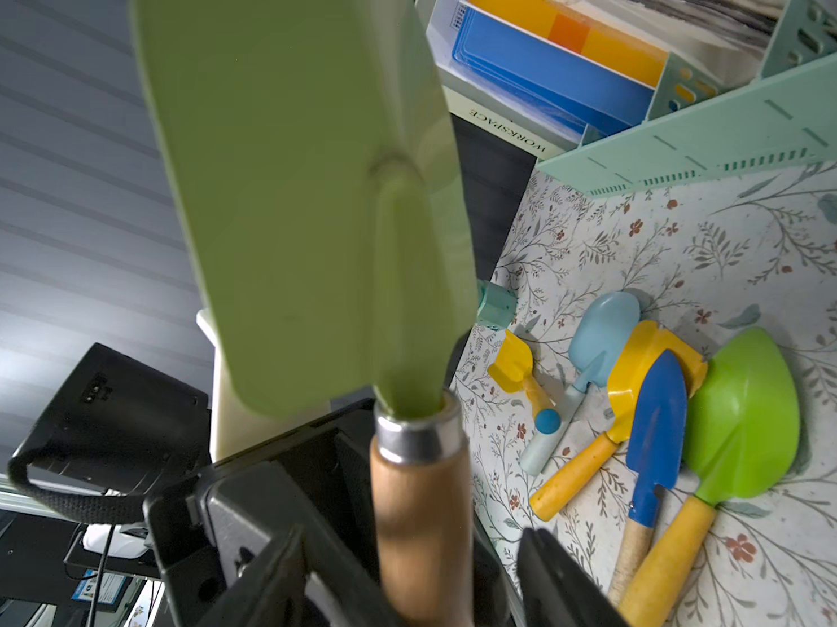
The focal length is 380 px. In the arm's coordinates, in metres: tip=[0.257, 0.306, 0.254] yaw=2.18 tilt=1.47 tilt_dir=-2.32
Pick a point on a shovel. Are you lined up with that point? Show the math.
Shovel: at (611, 316)
Where the gripper would land if lowered straight down: (418, 547)
Offset right in the image ≈ -0.033 m (measured in the arm's xy plane; from this camera angle, the point appears right of the landing spot)
Offset up in the image ≈ 0.257 m
Image right, in the arm's axes = (cos(yaw), sin(yaw)) = (cos(2.18), sin(2.18)) = (-0.572, 0.820)
Image up, in the arm's axes = (-sin(yaw), cos(yaw)) = (-0.820, -0.572)
Move = offset right · image right + offset up · image up = -0.033 · (-0.572, 0.820) + 0.257 · (-0.820, -0.572) = (-0.192, -0.174) m
Target = tip + move = (0.257, 0.306) + (-0.192, -0.174) = (0.065, 0.132) m
Length of the move = √((-0.192)² + (-0.174)²) = 0.259 m
Lined up (within 0.02 m)? 0.259 ≥ 0.02, so no
